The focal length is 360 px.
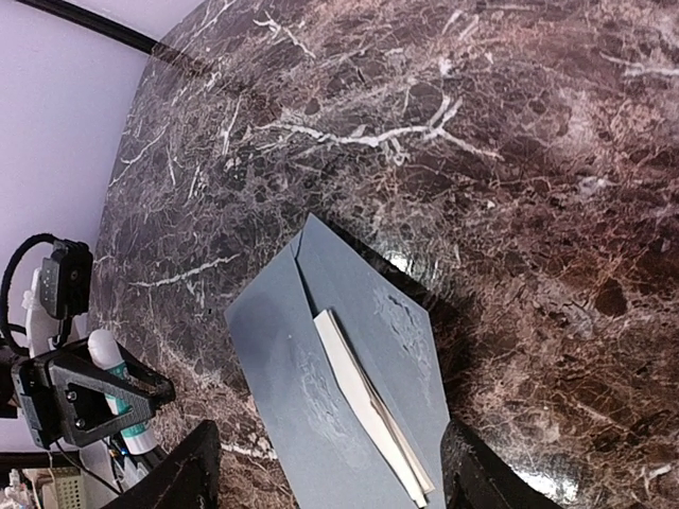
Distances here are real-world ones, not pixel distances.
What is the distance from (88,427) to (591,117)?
358 mm

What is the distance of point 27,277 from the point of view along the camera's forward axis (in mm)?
566

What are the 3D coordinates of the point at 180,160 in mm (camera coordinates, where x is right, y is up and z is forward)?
(-189, 120, 425)

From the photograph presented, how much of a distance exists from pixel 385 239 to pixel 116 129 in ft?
2.499

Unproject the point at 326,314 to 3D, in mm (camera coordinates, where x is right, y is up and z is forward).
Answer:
(-2, -38, 231)

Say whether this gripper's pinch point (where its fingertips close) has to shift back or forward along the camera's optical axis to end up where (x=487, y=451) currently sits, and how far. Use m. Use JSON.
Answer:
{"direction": "back", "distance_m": 0.022}

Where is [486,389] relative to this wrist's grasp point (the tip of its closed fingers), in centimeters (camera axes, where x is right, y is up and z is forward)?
(7.8, -1.5, 6.9)

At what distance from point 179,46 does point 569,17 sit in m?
0.621

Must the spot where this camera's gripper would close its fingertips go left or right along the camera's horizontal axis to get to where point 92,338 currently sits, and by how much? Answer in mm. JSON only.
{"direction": "left", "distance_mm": 161}

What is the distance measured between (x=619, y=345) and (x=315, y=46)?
0.319 m

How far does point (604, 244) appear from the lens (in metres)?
0.136

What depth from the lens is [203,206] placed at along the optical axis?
36.3cm

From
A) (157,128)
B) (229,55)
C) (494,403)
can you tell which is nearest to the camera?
(494,403)

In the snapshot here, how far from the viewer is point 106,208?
64.0 centimetres

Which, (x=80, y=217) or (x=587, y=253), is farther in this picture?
(x=80, y=217)

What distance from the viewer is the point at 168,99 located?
512mm

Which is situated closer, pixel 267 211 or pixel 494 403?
pixel 494 403

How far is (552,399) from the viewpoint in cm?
14.0

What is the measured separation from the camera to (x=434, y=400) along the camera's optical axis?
17.7 centimetres

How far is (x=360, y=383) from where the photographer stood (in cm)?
20.9

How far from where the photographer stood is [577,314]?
0.140 metres

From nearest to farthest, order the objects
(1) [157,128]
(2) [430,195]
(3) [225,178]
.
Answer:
(2) [430,195]
(3) [225,178]
(1) [157,128]

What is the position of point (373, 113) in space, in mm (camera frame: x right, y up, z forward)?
(30, 97, 237)

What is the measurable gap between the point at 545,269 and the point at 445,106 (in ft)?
0.375

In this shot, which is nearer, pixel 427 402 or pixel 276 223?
pixel 427 402

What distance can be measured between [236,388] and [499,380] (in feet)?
0.690

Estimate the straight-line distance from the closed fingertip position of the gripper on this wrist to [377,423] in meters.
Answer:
0.116
